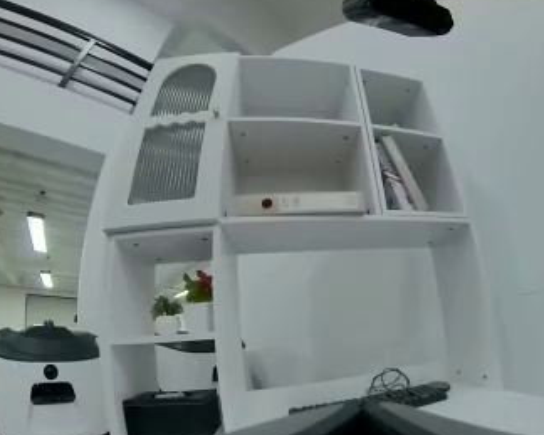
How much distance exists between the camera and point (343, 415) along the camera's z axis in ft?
0.251

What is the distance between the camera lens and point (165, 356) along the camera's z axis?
141.8 centimetres

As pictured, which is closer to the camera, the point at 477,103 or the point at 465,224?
the point at 465,224

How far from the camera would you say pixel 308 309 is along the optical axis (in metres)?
1.257

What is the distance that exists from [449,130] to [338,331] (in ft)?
3.598

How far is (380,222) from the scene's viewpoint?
0.624 m

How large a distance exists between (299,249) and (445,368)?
649 millimetres

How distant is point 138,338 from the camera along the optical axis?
52.5 centimetres

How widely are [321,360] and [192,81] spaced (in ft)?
4.164

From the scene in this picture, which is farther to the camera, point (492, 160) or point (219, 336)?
point (492, 160)

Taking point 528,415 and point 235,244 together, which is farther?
point 235,244

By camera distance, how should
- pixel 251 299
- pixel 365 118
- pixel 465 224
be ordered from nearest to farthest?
pixel 465 224 < pixel 365 118 < pixel 251 299

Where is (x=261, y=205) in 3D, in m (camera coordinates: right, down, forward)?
(-0.026, -0.029, 0.639)

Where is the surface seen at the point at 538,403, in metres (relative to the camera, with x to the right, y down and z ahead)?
(0.537, 0.372, 0.231)

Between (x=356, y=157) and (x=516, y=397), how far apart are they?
0.826 m

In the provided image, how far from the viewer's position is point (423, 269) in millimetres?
872

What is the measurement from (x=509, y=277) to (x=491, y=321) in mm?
287

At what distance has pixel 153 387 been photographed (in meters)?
0.628

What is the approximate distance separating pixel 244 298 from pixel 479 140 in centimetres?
158.3

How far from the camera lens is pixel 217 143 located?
0.706 meters

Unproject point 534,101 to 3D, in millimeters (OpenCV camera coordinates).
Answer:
(1028, -595, 698)

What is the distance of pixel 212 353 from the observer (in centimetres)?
119.4

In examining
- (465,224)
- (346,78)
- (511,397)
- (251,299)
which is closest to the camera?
(511,397)
